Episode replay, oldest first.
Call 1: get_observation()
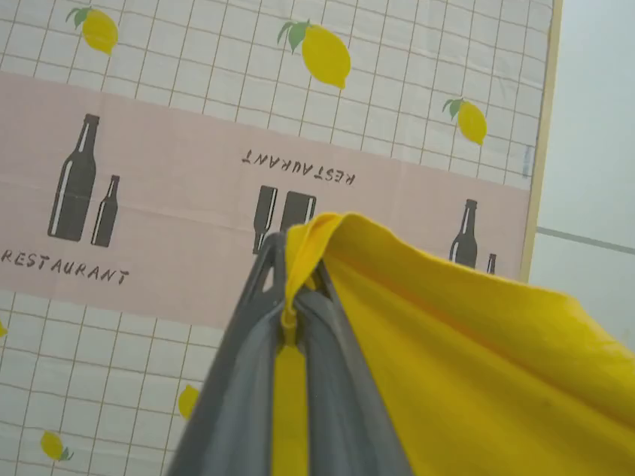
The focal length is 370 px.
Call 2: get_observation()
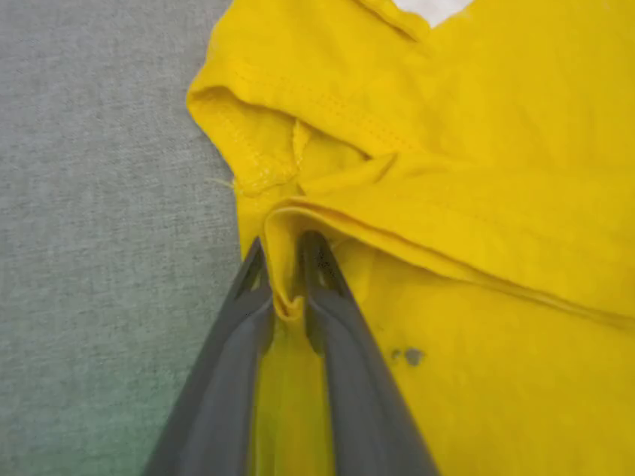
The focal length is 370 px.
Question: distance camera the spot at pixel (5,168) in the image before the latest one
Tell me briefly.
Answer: Somewhere near 34.6 centimetres.

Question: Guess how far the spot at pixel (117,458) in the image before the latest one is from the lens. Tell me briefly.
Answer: Approximately 38.3 centimetres.

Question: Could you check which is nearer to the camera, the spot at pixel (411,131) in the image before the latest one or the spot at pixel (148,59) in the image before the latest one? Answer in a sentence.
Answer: The spot at pixel (148,59) in the image before the latest one sits closer.

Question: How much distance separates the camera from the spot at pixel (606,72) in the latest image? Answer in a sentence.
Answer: The camera is 13.0 centimetres from the spot at pixel (606,72) in the latest image.

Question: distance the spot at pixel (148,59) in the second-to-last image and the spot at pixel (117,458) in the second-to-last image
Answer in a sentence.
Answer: I'd say 44.2 centimetres.

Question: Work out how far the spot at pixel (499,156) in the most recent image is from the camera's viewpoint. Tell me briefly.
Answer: Looks like 11.6 centimetres.

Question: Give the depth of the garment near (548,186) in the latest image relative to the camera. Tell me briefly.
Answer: 11.1 centimetres or so.

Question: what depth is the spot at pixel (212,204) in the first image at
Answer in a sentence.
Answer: The depth is 39.7 centimetres.

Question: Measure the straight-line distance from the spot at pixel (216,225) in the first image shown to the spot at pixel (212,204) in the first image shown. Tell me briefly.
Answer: Just about 2.5 centimetres.

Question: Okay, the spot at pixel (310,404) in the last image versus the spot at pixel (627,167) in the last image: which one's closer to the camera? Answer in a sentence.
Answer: The spot at pixel (310,404) in the last image is closest.

